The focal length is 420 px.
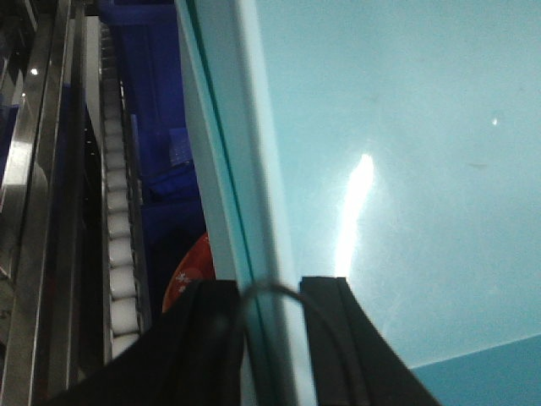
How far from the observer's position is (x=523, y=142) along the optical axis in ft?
0.763

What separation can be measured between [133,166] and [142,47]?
0.495 ft

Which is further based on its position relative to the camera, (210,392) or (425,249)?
(425,249)

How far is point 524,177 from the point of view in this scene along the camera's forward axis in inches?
9.12

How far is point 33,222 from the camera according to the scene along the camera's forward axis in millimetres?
416

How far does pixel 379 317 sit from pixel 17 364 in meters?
0.284

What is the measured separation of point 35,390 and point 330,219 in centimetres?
28.3

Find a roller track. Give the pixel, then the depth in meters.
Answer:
[118,236], 0.460 meters

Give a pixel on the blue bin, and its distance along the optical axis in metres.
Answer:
(407, 168), 0.212 metres

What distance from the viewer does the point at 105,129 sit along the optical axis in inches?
21.84

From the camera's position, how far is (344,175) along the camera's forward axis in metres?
0.202

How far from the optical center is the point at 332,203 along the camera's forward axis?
0.201m

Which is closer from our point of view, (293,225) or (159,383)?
(159,383)

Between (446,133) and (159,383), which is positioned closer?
(159,383)

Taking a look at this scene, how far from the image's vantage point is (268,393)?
4.35 inches

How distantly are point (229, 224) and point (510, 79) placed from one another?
190 millimetres

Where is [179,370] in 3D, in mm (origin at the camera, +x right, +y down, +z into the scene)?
(-15, 33, 75)

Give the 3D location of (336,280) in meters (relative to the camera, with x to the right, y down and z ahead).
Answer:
(0.018, 0.023, 0.101)

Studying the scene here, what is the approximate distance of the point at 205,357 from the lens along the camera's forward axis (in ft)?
0.266
